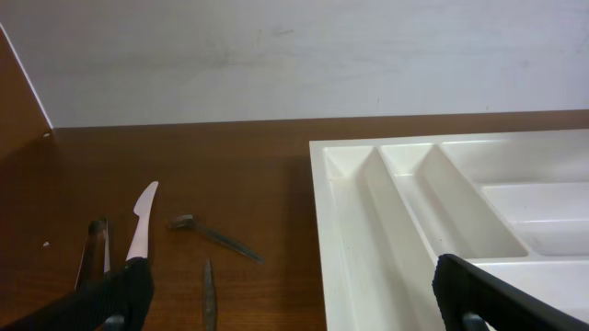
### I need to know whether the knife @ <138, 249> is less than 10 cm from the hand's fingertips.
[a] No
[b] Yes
a

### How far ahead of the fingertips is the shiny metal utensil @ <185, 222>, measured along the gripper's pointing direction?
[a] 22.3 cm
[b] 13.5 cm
a

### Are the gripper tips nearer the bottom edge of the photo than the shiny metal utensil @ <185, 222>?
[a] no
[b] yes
b

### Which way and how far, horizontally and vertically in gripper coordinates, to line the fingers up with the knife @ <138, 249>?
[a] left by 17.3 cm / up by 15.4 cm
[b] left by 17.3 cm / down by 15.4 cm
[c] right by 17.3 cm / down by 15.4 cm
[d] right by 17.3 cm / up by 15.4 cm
b

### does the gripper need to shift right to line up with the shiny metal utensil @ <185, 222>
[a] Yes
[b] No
b

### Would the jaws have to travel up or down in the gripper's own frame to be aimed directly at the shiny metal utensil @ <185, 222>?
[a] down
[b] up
a

